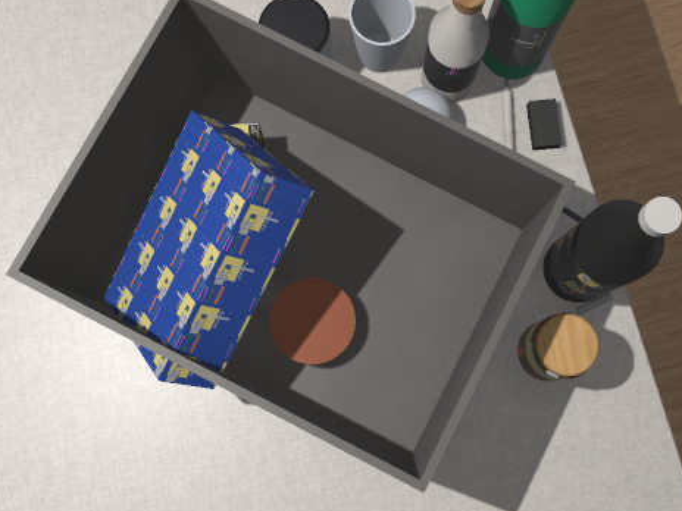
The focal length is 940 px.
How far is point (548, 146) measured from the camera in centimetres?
103.6

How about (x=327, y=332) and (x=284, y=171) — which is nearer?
(x=284, y=171)

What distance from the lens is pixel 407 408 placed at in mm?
1005

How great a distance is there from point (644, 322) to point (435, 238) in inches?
42.73

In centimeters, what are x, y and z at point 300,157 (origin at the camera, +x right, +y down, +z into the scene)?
(-4.5, -10.9, 105.1)

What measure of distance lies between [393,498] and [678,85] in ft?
4.618

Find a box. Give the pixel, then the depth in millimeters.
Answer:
[206,247], 830 millimeters

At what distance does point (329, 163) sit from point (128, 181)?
0.729 feet

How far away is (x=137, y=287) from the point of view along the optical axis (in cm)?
90.7

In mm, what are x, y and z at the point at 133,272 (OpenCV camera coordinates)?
(-201, 16, 920)

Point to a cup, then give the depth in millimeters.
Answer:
(381,22), 1045 millimeters

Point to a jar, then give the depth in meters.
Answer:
[559, 347], 0.904 meters

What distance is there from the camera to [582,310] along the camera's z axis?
3.325ft

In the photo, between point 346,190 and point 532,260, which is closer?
point 532,260

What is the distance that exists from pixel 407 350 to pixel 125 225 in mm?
332

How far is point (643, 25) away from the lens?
206.5cm

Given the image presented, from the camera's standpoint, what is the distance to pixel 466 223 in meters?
1.035

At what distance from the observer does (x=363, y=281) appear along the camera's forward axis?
1.028 meters

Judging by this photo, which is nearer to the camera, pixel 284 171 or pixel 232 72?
pixel 284 171

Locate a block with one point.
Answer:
(544, 124)

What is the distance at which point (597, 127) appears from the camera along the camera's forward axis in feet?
6.661
